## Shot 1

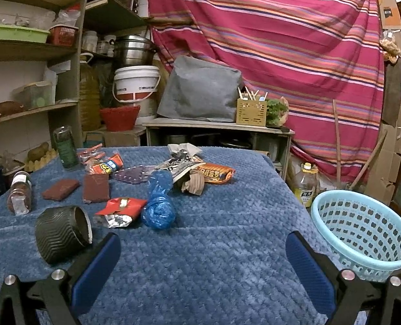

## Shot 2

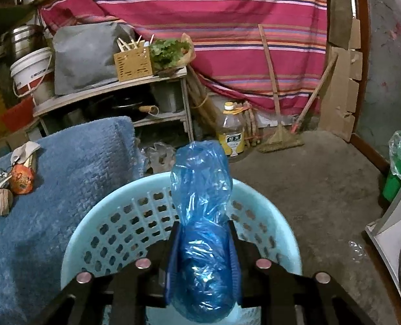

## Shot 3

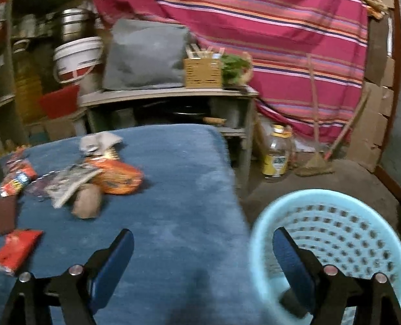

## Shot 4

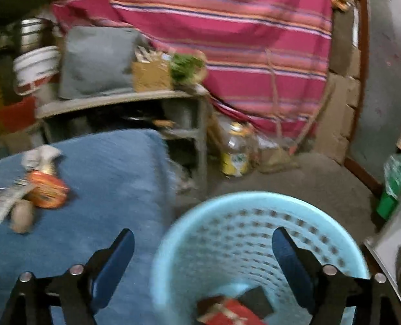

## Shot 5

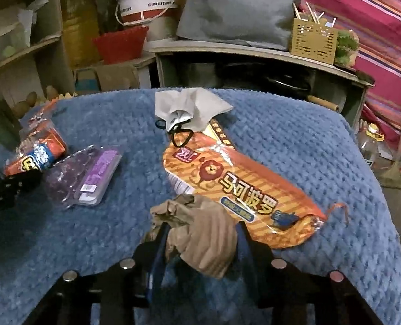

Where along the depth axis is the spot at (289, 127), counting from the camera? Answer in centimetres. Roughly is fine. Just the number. 24
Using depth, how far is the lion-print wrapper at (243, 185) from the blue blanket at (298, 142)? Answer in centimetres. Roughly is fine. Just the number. 11
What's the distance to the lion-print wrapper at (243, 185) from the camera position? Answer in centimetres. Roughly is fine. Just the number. 15
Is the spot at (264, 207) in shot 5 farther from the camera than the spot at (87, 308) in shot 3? yes
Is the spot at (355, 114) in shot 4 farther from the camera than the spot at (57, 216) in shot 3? yes
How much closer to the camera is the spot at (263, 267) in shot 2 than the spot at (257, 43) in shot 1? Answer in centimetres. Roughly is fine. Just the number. 105
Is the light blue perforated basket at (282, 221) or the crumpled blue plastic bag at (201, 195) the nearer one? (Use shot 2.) crumpled blue plastic bag
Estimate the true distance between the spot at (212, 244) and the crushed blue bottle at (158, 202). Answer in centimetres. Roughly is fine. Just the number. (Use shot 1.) 9
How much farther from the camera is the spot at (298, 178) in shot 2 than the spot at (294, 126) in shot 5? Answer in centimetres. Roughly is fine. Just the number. 73
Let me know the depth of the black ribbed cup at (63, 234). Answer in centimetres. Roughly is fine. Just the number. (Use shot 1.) 19
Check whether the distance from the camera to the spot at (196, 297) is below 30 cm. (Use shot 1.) yes
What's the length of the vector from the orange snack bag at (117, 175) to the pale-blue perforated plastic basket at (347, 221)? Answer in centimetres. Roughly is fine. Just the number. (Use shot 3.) 40
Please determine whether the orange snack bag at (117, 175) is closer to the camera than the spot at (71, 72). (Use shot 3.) yes
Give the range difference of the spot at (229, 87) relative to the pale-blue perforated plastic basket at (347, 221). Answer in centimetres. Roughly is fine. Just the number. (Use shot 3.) 53
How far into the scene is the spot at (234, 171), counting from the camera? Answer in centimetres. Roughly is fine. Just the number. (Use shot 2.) 106
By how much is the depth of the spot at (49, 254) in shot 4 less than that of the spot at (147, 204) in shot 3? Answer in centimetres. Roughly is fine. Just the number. 9
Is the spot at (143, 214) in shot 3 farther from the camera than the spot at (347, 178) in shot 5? yes
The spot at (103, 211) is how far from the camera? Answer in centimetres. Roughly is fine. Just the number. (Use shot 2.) 23
